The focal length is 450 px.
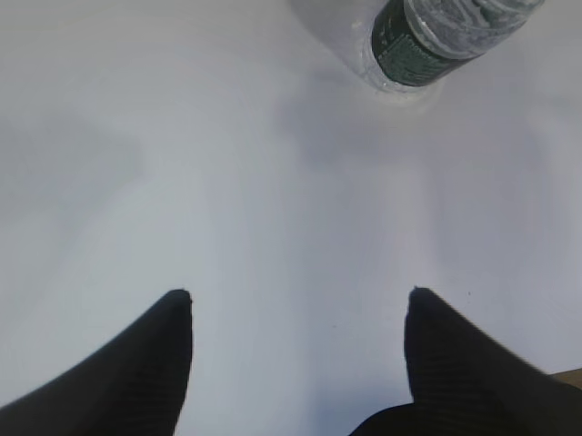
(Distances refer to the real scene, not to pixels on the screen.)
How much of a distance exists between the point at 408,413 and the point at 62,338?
0.756 feet

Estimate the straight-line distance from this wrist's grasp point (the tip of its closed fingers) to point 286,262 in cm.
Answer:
17.6

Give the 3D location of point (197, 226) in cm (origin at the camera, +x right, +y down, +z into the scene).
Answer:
(-6.0, 1.5, 28.7)

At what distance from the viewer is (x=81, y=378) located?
77mm

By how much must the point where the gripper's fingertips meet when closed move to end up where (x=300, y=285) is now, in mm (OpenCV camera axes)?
(4, 23, 177)

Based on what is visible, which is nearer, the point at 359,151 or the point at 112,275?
the point at 112,275

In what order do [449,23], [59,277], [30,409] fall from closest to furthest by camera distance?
[30,409] → [449,23] → [59,277]

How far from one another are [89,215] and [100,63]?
0.095 metres

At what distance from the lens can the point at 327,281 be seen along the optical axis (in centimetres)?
30.0

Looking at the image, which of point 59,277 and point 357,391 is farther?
point 357,391

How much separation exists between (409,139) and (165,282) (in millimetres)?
188

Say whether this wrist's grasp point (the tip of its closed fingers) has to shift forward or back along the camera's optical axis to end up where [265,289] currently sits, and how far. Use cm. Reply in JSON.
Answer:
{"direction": "forward", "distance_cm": 17.3}

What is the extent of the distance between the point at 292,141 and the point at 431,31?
0.367 ft

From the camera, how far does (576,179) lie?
32.8 cm

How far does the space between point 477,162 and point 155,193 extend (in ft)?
0.723

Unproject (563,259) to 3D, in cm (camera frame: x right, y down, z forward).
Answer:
(19.7, 4.0, 32.6)

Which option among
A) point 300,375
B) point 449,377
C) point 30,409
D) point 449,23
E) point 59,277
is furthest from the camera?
point 300,375

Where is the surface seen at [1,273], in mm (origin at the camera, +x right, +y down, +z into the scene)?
(-173, 42, 270)

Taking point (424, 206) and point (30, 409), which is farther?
point (424, 206)

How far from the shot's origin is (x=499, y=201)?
319 mm

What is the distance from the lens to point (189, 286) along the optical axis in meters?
0.287

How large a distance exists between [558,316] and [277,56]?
27.1cm

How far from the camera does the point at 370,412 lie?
30.4cm

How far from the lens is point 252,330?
0.959 feet

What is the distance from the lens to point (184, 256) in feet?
0.939

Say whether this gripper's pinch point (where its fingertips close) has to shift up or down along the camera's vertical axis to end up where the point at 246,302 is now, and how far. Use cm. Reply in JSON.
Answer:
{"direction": "down", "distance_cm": 3.3}

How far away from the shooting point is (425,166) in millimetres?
310
